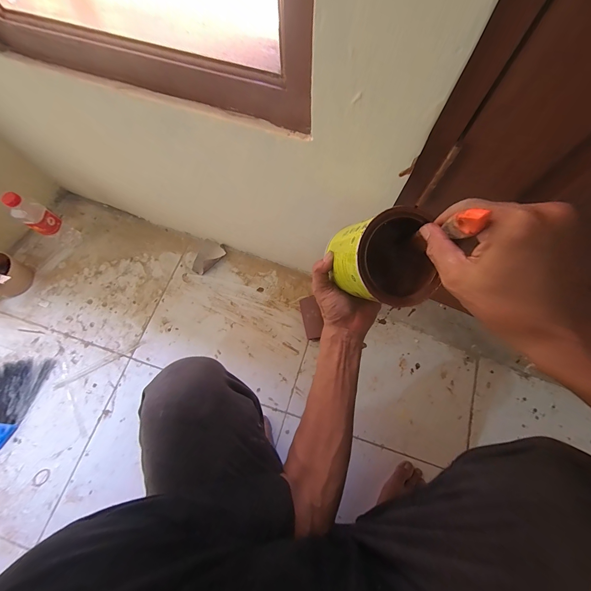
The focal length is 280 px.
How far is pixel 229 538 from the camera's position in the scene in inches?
10.10

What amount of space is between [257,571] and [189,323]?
55.4cm

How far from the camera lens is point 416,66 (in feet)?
0.81

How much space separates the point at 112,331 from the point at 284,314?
43.3 centimetres

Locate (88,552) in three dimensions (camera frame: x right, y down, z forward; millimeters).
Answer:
(-148, 183, 201)

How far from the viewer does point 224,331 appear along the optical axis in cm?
70.9

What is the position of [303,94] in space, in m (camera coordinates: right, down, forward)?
(0.008, -0.219, 0.306)

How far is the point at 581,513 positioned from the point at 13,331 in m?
1.07

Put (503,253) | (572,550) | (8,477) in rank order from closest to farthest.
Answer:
1. (503,253)
2. (572,550)
3. (8,477)

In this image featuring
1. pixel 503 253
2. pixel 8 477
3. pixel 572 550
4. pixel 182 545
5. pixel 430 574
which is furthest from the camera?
pixel 8 477

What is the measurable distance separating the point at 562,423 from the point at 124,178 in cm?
121.4

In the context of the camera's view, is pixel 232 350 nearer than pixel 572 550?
No

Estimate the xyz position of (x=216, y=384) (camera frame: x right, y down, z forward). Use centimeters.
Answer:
(-9.2, 10.4, 32.7)

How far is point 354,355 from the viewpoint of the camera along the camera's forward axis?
0.40 metres

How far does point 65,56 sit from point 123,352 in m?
0.57

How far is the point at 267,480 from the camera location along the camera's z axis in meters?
0.34

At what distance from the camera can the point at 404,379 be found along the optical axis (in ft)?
2.20

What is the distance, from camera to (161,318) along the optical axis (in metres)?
0.72

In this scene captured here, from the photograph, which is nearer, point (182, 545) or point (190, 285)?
point (182, 545)

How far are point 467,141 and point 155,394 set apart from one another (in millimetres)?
448

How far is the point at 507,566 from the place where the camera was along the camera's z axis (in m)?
0.30

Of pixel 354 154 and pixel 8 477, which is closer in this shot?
pixel 354 154

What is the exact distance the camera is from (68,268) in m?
0.76
